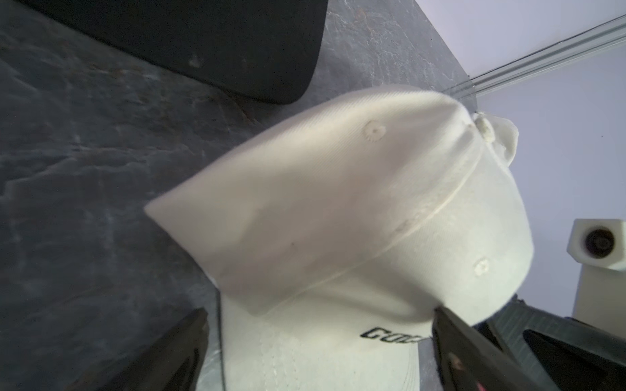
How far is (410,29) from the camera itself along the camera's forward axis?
0.303 metres

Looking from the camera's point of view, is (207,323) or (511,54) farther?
(511,54)

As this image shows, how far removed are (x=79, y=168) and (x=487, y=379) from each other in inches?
5.78

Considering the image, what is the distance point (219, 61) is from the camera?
0.292ft

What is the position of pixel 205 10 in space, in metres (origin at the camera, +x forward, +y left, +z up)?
(0.087, 0.042, 0.067)

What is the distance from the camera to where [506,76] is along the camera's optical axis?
53.6 cm

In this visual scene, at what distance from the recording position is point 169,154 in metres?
0.101

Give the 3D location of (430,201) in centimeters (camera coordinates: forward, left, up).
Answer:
(8.0, -4.2, -0.2)

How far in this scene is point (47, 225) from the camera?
0.076 metres

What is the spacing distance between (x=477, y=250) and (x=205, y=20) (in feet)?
0.436

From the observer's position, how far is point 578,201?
1.477 feet

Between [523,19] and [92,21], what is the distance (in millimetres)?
620

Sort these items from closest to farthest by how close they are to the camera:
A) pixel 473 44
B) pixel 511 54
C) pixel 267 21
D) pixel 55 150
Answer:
pixel 55 150 → pixel 267 21 → pixel 473 44 → pixel 511 54

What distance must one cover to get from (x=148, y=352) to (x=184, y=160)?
0.228 feet

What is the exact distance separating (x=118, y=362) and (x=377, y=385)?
0.532ft

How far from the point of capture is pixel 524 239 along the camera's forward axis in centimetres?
9.6

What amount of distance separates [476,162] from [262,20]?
0.109 meters

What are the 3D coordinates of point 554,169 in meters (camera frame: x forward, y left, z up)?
(0.478, -0.513, 0.052)

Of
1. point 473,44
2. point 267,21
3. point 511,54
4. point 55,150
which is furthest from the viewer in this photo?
point 511,54

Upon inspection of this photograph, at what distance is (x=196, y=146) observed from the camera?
109 mm

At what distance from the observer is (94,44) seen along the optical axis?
0.087 meters

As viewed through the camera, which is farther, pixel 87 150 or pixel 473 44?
pixel 473 44

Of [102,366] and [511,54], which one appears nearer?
[102,366]
